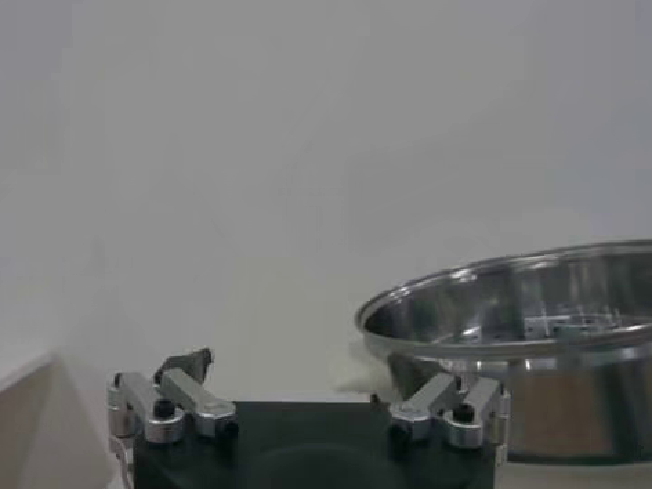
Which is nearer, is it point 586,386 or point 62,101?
point 586,386

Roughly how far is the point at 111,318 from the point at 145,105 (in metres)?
0.337

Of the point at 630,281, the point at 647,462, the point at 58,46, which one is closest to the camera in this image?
the point at 647,462

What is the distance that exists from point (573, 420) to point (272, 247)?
0.482 meters

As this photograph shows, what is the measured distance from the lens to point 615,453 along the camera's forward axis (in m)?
0.272

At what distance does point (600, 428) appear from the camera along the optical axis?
0.271 m

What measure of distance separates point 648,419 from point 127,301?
650 mm

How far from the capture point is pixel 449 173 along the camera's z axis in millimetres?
681

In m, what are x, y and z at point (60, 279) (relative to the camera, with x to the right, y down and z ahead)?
(-0.425, 0.056, 0.687)

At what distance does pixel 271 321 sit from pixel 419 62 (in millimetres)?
439

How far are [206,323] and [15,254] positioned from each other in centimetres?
32.9

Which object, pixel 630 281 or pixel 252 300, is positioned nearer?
pixel 630 281

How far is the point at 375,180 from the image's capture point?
682 mm

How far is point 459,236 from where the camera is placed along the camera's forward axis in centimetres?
68.8

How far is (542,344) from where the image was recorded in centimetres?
27.0

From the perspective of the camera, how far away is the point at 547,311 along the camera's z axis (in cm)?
51.2

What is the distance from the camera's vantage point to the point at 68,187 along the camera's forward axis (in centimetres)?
67.7

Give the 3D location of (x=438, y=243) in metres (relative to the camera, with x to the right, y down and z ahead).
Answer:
(0.164, -0.001, 0.689)

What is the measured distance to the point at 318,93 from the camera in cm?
67.3

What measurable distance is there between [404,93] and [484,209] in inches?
8.06

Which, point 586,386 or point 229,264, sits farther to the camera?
point 229,264

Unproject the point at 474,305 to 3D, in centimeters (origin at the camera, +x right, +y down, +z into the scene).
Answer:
(16.2, 6.8, 51.5)

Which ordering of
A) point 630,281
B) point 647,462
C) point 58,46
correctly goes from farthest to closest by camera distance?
point 58,46, point 630,281, point 647,462
